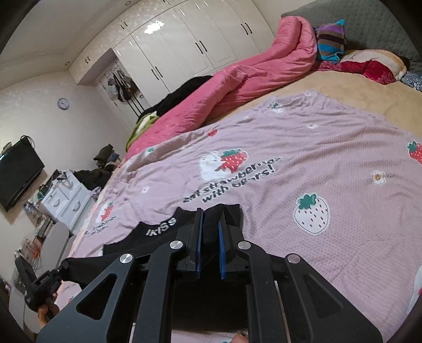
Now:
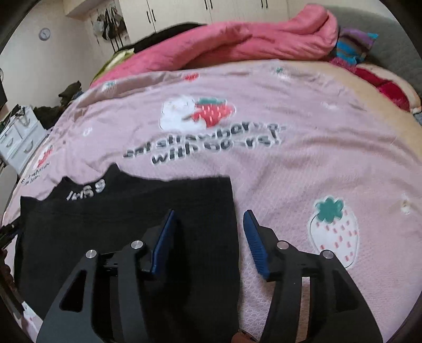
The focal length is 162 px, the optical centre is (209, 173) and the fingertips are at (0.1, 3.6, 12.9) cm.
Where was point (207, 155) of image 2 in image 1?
[234, 190]
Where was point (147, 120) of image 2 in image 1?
[192, 175]
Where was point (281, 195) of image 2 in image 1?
[276, 201]
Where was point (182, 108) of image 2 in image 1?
[213, 162]
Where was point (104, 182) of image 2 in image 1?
[175, 219]
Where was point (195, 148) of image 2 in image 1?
[227, 188]
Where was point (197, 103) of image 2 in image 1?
[222, 156]
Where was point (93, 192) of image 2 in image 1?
[168, 225]
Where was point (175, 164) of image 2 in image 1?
[217, 199]
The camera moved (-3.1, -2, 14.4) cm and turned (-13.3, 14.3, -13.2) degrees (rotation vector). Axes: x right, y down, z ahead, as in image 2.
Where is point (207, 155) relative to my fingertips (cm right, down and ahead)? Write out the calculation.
Match in image 1: (234, 190)
Lens distortion: small
Without the rotation = (234, 190) rotated by (13.3, -14.3, 13.2) degrees = (193, 153)
Disparity in x = 193 - 207 = -14 px
Pixels from centre = 193 - 209 = -16 px
Depth = (focal length * move right - pixels from centre * move ahead) / disparity = (162 * (-3.1) - (-16) * 14.4) / (-14) = (-502.2 - (-230.4)) / (-14) = -271.8 / (-14) = 19.4 cm
Right of the camera = (x - centre x) * depth / focal length = (207 - 209) * 19.4 / 162 = -0.2 cm
Down from the camera = (y - centre y) * depth / focal length = (155 - 173) * 19.4 / 162 = -2.2 cm
From the fingertips = (right, down, depth) - fingertips = (-0.2, -2.2, 19.4) - (0.1, 3.6, 12.9) = (-0.3, -5.8, 6.5) cm
Between the fingers? no
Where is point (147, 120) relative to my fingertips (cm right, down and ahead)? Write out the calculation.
Match in image 1: (192, 175)
Lens distortion: small
Without the rotation = (192, 175) rotated by (13.3, -14.3, 13.2) degrees = (153, 127)
Disparity in y = 127 - 120 = 7 px, too small to triangulate
Depth: about 30.1 cm
Right of the camera: about -12.7 cm
Down from the camera: about -10.7 cm
From the fingertips = (right, down, depth) - fingertips = (-12.7, -10.7, 30.1) - (0.1, 3.6, 12.9) = (-12.8, -14.3, 17.2) cm
Between the fingers? no
